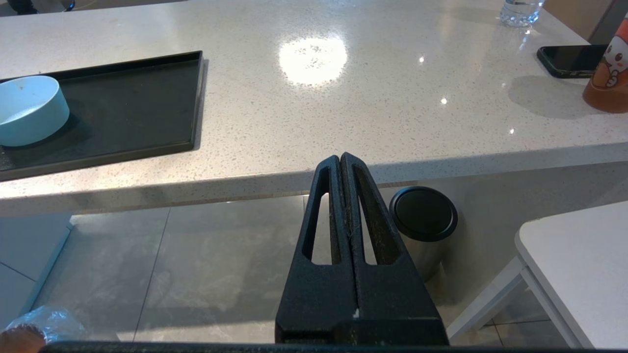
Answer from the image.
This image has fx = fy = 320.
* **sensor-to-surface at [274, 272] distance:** 1166 millimeters.
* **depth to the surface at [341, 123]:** 436 millimeters.
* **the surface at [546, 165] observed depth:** 416 millimeters.
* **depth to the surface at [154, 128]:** 448 millimeters.
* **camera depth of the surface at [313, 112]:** 457 millimeters.
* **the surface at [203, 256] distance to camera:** 1226 millimeters.
